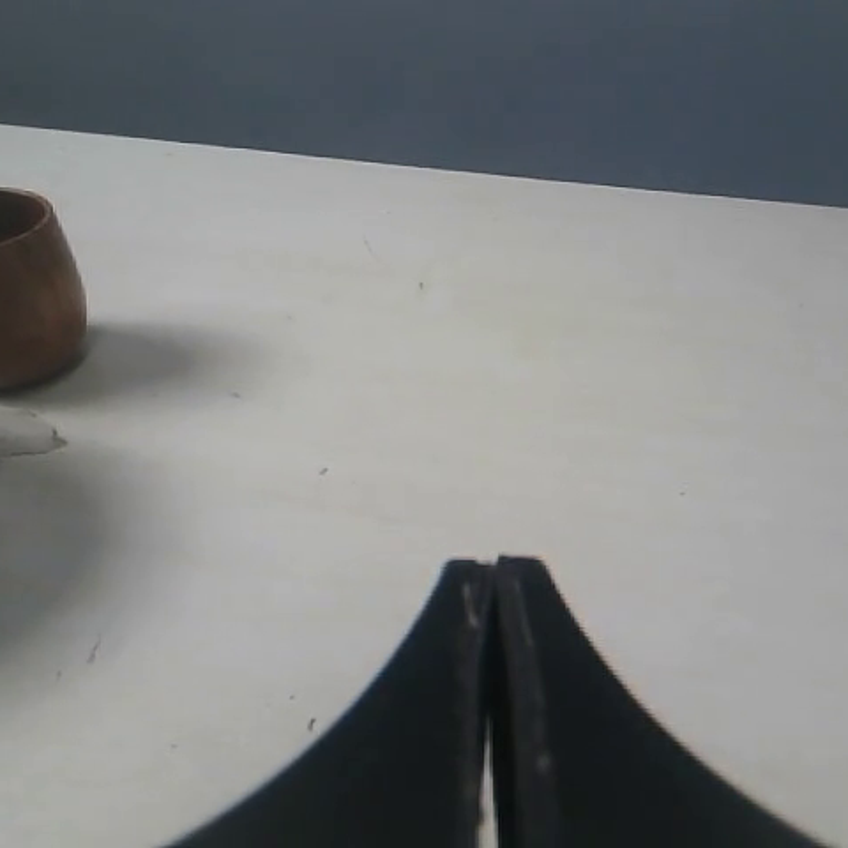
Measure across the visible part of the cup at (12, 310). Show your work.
Physical size ≈ 9.3 cm
Edges: (12, 189), (12, 387)
Size in pixels = 387 − 189 = 198 px
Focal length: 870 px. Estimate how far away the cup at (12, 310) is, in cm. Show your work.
Distance from the camera = focal length × physical size ÷ size in pixels = 870 × 9.3 ÷ 198 = 40.9 cm
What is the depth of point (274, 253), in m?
0.541
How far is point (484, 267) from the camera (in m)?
0.545
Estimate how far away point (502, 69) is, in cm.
84.0
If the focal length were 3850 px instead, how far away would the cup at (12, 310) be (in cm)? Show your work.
Distance from the camera = focal length × physical size ÷ size in pixels = 3850 × 9.3 ÷ 198 = 180.8 cm
